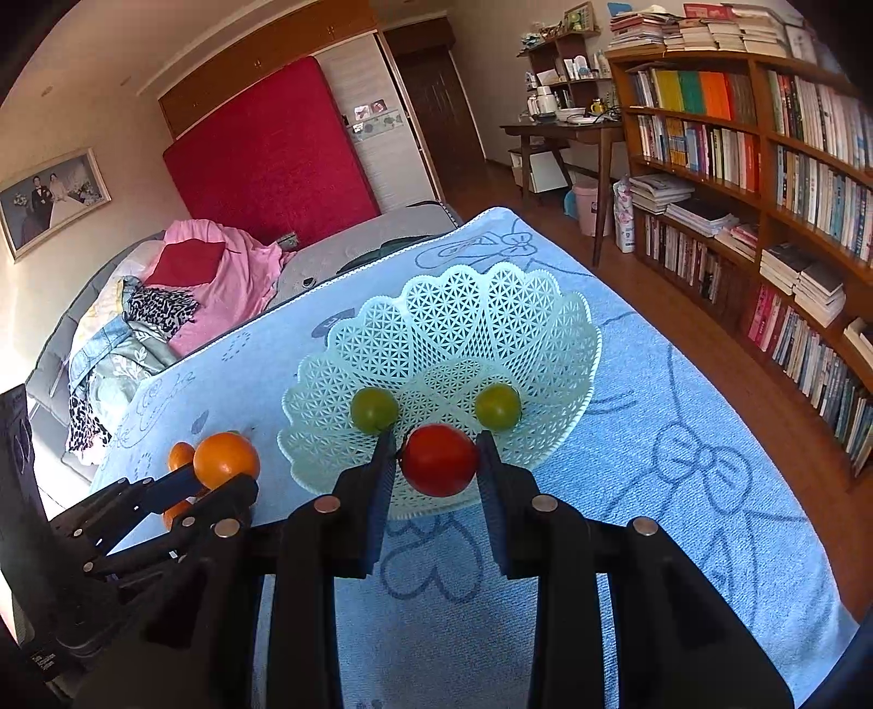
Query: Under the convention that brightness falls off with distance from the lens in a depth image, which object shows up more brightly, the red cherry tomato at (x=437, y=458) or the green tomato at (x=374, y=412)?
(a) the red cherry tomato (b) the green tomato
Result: (a)
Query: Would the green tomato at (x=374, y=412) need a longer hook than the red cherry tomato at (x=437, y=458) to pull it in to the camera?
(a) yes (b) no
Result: (a)
